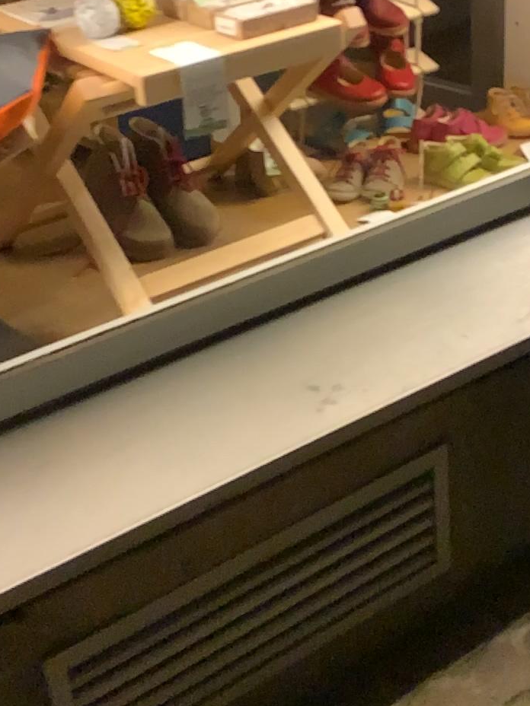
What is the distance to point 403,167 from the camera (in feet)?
7.33

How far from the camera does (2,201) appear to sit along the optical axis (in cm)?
206

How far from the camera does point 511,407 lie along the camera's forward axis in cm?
177

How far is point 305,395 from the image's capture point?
5.29ft

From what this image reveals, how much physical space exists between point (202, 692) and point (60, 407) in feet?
1.38

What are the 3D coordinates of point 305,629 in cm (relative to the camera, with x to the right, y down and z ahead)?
(6, 38, 170)

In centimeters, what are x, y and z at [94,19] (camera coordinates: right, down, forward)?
(-25, -50, 176)

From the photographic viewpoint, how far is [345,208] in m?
2.11

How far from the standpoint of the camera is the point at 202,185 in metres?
2.26

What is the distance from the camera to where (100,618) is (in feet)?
4.79

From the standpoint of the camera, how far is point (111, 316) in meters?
1.76

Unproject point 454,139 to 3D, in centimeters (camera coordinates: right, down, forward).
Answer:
(37, -41, 231)

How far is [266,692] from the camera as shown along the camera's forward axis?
1.69 m
